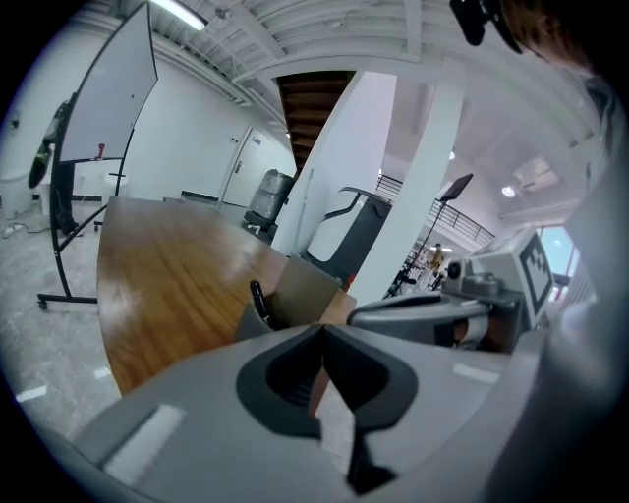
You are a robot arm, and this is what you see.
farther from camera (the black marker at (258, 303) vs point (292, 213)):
Point (292, 213).
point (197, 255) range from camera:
0.34m.
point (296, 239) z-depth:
1.28m.
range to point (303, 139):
2.32m.
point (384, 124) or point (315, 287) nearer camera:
Point (315, 287).
